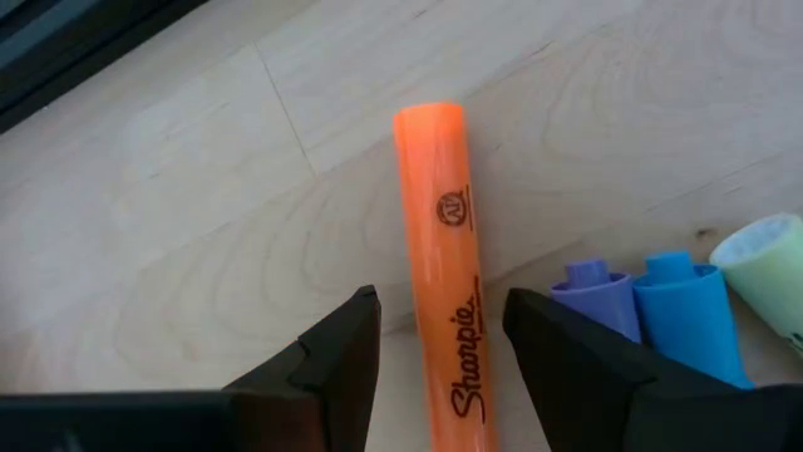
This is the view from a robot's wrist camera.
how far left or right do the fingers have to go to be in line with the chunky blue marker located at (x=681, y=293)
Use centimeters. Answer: Right by 4.8 centimeters.
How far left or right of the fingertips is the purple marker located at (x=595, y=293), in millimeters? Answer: Right by 32 millimeters.
